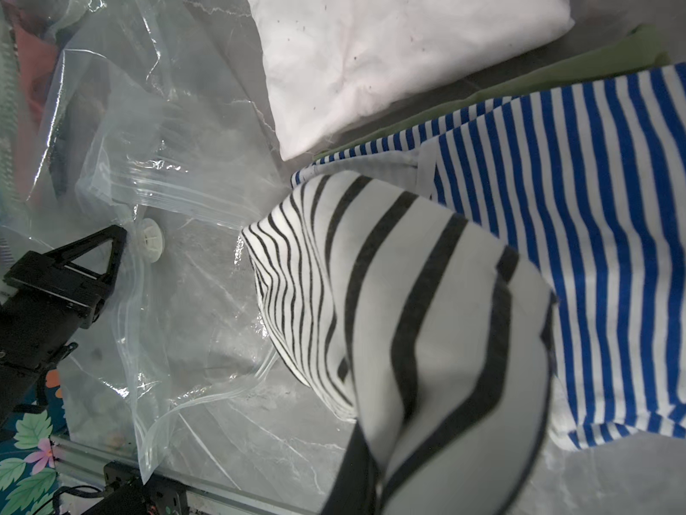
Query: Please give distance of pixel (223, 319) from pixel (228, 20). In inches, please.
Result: 12.1
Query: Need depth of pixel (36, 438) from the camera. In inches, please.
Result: 25.7
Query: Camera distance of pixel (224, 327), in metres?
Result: 0.365
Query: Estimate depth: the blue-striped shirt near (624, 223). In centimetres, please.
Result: 11.8
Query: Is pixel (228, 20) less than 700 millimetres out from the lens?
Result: yes
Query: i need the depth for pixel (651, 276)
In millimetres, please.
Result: 111
